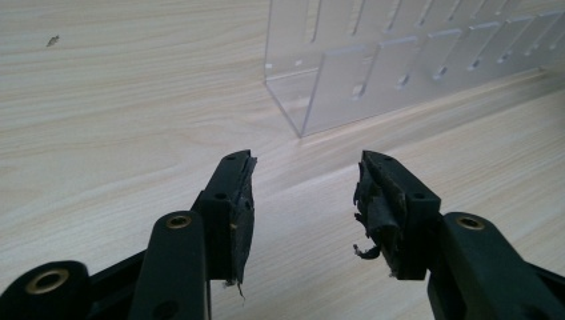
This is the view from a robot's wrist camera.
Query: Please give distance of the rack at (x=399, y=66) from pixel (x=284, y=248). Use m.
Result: 0.13 m
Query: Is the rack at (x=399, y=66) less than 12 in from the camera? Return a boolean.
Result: true
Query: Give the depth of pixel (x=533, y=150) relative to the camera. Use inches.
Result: 9 in
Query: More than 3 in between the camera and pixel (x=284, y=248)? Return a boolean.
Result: true
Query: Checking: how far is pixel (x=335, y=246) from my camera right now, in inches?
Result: 6 in
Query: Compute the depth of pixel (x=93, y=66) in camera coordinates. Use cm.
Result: 22 cm
